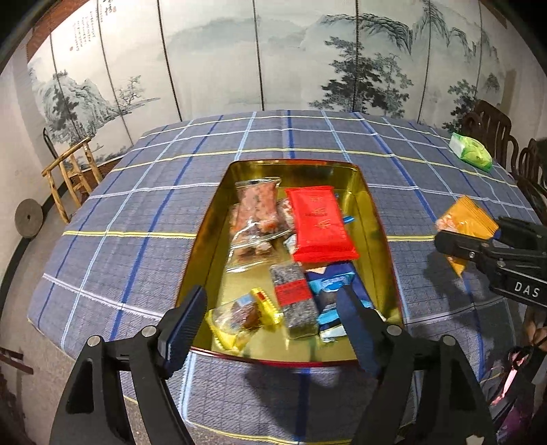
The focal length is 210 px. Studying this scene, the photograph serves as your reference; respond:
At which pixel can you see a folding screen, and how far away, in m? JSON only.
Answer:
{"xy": [273, 58], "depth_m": 0.783}

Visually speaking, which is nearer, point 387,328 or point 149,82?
point 387,328

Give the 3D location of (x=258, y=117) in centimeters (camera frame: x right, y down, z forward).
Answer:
(-4.0, -32.5, 53.4)

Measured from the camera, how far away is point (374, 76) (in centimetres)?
78.9

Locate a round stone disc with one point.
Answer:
(29,219)

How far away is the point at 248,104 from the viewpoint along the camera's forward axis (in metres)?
0.99

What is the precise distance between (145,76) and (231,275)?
132.9 cm

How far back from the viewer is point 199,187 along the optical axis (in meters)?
0.33

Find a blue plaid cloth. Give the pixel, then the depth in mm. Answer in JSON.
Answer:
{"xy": [137, 213], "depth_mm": 297}

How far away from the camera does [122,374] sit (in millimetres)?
138

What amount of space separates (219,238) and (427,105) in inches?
57.40

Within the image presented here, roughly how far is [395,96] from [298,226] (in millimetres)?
1220

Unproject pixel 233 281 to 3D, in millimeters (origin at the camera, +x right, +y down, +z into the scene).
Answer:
(-40, 50, 212)

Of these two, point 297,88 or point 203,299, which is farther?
point 297,88

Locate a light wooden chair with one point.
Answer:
(72, 171)

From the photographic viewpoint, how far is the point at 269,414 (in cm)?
12.5

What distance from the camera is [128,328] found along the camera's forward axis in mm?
174

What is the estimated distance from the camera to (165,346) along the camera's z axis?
2.50 inches

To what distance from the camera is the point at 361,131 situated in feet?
1.48

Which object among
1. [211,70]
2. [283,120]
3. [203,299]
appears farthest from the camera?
[211,70]

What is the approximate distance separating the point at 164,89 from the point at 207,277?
1.24 metres
